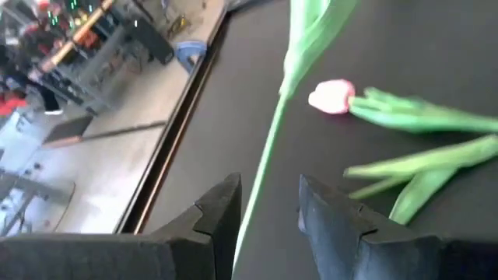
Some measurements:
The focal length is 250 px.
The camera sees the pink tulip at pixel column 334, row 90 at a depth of 10 inches.
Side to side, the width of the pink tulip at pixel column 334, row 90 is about 2 inches.
